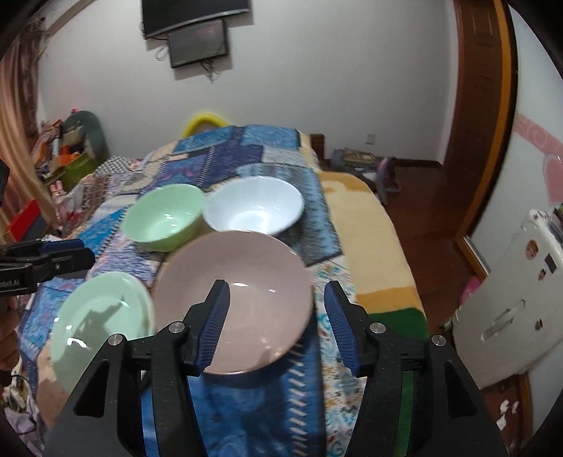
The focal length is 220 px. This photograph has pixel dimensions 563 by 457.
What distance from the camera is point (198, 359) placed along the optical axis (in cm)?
6.3

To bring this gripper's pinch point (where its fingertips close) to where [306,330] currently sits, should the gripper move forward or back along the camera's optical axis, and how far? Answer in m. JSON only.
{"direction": "forward", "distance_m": 0.070}

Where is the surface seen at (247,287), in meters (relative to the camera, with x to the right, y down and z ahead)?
(-0.033, 0.063, 0.251)

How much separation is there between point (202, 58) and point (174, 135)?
2.041ft

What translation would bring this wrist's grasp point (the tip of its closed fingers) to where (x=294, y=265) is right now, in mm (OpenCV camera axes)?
(18, -5, 89)

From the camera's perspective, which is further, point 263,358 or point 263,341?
point 263,341

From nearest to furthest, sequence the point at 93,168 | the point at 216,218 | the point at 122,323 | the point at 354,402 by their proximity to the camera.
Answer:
the point at 354,402
the point at 122,323
the point at 216,218
the point at 93,168

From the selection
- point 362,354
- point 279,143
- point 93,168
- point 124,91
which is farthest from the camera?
point 93,168

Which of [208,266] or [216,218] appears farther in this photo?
[216,218]

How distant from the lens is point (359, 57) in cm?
107.6

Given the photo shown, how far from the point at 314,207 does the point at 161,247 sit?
234 millimetres

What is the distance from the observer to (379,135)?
1.522 m

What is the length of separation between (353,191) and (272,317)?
0.781ft

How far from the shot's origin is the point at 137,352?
0.199 ft

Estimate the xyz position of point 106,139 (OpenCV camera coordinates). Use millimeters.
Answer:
(-1415, -797, 1277)

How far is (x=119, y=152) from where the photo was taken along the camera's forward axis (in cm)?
138.7

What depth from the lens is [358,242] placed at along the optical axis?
10.49 inches

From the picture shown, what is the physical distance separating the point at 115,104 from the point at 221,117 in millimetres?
912

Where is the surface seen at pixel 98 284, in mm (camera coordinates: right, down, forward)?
(-258, 74, 233)

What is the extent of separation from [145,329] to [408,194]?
5.534 ft

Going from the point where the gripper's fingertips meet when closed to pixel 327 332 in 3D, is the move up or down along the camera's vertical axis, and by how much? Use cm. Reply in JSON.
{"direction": "down", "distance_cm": 6.0}

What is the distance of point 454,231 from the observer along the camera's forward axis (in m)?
1.079

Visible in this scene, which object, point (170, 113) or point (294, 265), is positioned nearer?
point (294, 265)

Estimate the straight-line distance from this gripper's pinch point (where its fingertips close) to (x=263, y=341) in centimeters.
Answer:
8.9

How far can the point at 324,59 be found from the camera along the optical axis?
1.105 m

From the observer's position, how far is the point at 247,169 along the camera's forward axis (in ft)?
1.790

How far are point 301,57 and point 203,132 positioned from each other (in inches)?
37.41
